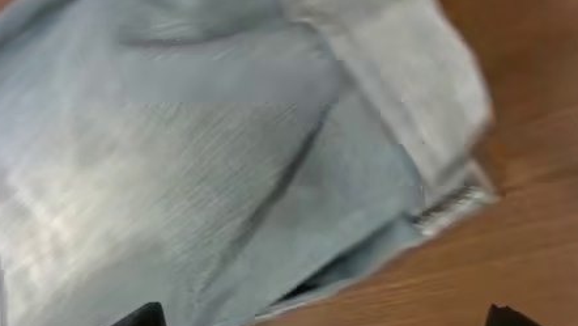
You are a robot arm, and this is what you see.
How far into the scene is the spot at (425, 53), counting from the camera, in meters?
0.174m.

Estimate, in the real 3D scene, the distance from the spot at (425, 53) to the spot at (443, 163). I need it in meters.
0.048m.

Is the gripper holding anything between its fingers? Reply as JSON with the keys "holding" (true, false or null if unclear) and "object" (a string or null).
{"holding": null, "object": null}

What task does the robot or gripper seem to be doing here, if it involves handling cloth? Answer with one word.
Folding

Could you figure out which of the spot at (76, 45) and the spot at (441, 122) is farther away?
The spot at (76, 45).

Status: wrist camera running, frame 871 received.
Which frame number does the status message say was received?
The status message says frame 871 was received.

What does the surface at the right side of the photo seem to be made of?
It seems to be made of brown wood.

